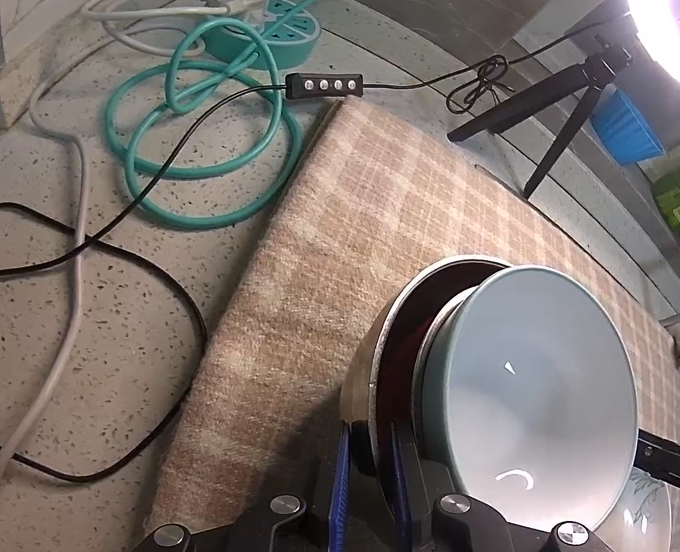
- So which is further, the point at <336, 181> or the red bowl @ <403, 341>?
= point at <336, 181>
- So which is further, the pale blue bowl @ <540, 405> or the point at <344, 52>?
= point at <344, 52>
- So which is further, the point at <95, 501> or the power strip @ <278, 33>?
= power strip @ <278, 33>
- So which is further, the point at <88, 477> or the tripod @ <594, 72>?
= tripod @ <594, 72>
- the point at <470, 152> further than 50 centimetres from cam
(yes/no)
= no
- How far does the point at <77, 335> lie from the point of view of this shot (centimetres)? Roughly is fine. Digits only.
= 17
